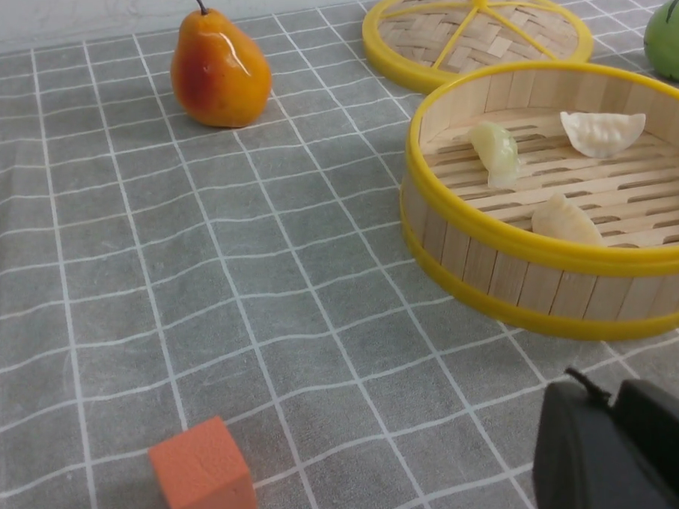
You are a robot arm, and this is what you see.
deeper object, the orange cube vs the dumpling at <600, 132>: dumpling
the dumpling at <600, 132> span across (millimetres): 31
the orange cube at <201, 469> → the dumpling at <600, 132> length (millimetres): 352
